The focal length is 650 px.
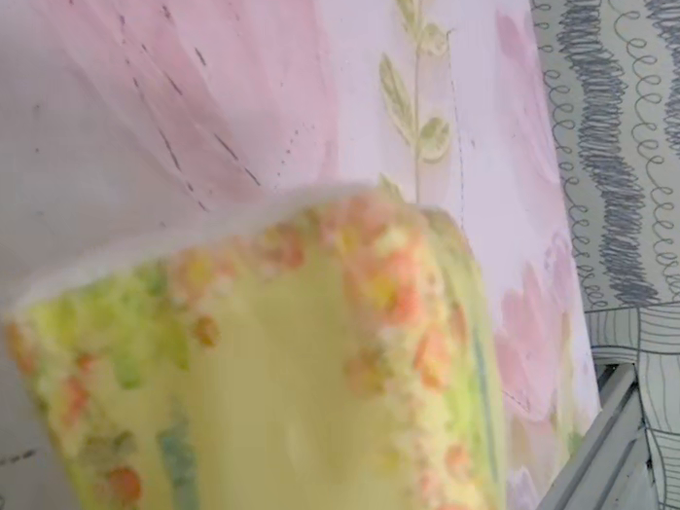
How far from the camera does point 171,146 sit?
0.174 metres

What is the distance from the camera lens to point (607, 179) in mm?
461

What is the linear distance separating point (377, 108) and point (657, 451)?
366 mm

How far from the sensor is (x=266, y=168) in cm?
20.0

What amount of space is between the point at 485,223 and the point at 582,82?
0.659ft

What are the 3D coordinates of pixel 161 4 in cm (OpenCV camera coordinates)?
(-4.5, -5.8, 17.9)

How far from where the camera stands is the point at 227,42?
0.644 ft

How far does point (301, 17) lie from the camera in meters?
0.224

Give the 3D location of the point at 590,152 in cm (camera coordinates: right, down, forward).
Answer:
(17.2, -6.3, 46.5)

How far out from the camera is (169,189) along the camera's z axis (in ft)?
0.560

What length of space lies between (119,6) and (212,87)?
3.0cm

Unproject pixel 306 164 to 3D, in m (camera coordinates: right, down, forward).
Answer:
(-0.010, -0.025, 0.215)

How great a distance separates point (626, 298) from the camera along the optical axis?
0.467 meters

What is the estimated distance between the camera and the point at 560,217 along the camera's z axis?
389mm

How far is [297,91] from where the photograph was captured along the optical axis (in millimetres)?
217

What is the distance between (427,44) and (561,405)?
19.5cm
